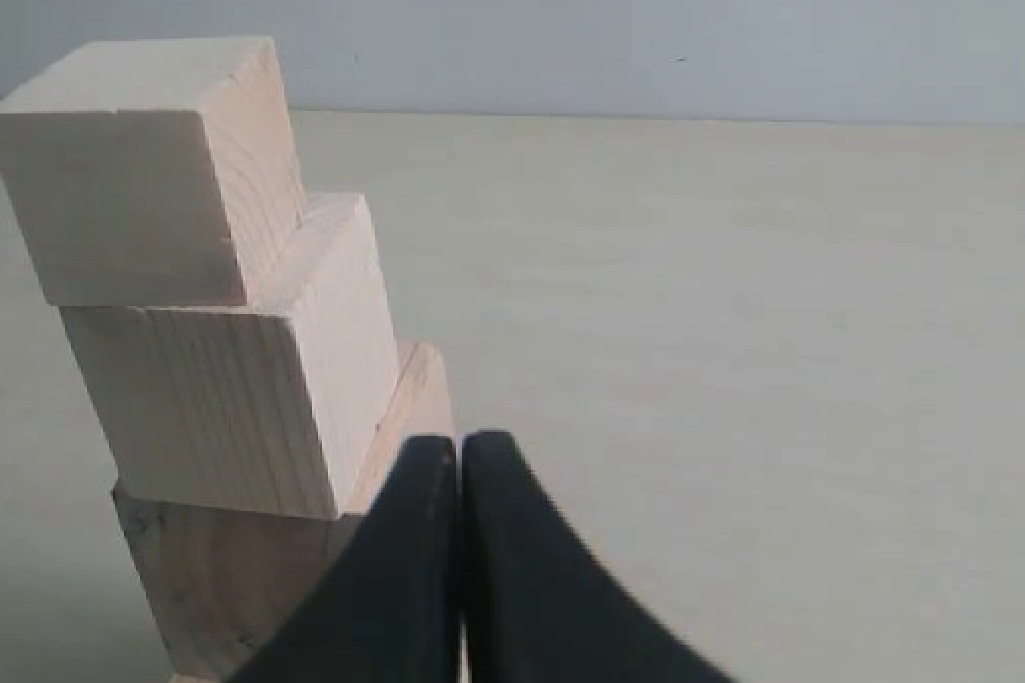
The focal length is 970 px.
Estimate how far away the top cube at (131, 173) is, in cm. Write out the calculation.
True size ~ 5.4 cm
Edges: (5, 179), (299, 167)
Apparent size = sqrt((299 - 5)**2 + (179 - 167)**2) = 294 px
Depth = focal length * true size / apparent size = 970 * 5.4 / 294 = 17.8 cm
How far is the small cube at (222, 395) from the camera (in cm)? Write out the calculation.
True size ~ 6.3 cm
Edges: (108, 438), (391, 332)
Apparent size = sqrt((391 - 108)**2 + (438 - 332)**2) = 302 px
Depth = focal length * true size / apparent size = 970 * 6.3 / 302 = 20.2 cm
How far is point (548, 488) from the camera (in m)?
0.39
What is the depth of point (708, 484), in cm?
38.3
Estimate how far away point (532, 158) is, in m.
0.66
